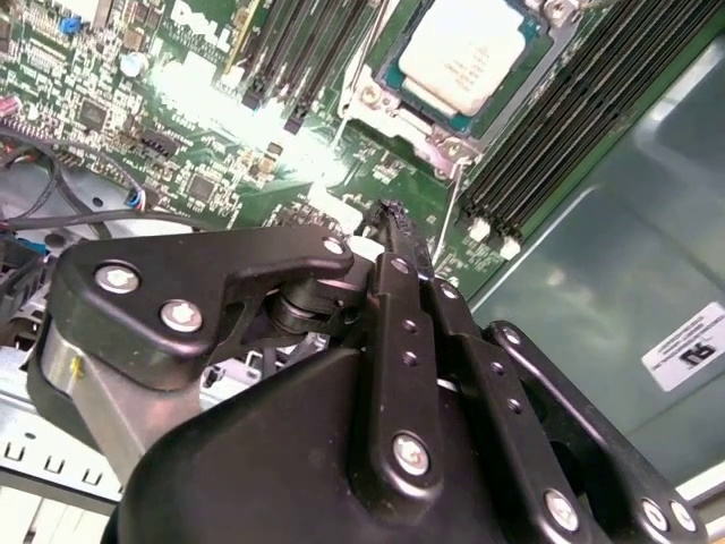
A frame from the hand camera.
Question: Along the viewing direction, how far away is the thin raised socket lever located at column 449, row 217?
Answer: 239 mm

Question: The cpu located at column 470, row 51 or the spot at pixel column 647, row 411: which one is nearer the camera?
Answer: the spot at pixel column 647, row 411

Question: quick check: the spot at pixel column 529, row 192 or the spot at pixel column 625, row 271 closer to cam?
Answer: the spot at pixel column 625, row 271

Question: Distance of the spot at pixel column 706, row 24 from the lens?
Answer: 191 mm

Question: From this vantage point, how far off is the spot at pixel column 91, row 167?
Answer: 228 mm

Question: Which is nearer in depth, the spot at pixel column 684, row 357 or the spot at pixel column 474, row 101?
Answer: the spot at pixel column 684, row 357

